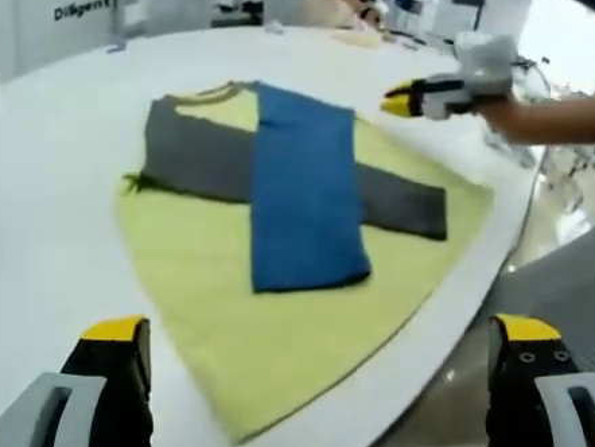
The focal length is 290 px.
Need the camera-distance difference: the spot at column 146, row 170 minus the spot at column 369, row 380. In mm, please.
~95 mm
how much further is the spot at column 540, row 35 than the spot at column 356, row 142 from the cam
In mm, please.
~2208 mm
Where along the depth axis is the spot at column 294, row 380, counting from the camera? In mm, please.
~157 mm
